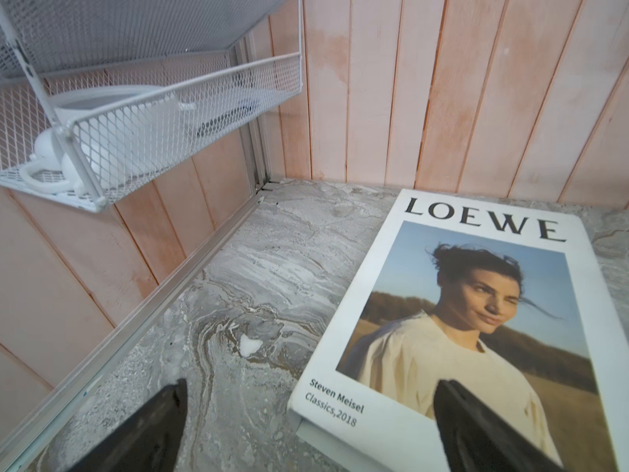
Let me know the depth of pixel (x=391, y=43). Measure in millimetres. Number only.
366
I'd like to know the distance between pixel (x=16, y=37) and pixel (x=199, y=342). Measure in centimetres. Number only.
20.5
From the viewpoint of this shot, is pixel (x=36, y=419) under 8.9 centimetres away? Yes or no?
no
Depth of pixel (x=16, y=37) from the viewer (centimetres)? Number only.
10.7
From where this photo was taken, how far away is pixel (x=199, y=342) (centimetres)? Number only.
22.9
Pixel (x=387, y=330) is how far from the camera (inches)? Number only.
7.1
